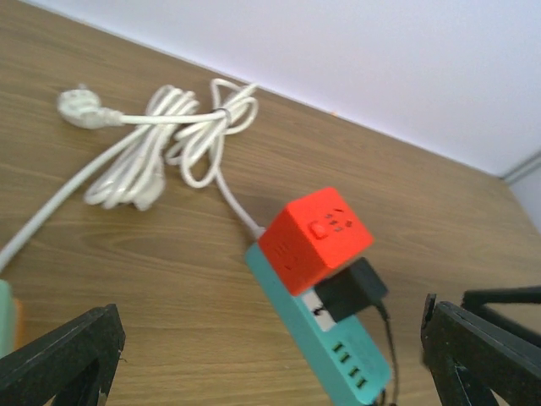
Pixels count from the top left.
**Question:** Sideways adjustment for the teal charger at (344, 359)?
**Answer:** 6.0 cm right

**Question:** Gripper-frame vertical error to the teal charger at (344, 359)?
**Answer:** 15.4 cm down

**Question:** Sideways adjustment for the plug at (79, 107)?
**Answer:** 16.9 cm left

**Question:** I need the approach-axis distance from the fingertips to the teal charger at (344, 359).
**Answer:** about 11.6 cm

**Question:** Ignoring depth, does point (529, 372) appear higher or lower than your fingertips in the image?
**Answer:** lower

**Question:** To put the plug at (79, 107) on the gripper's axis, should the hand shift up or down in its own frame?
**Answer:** up

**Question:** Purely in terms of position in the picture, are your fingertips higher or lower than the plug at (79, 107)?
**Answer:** lower

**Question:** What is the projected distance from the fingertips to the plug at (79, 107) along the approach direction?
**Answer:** about 22.9 cm

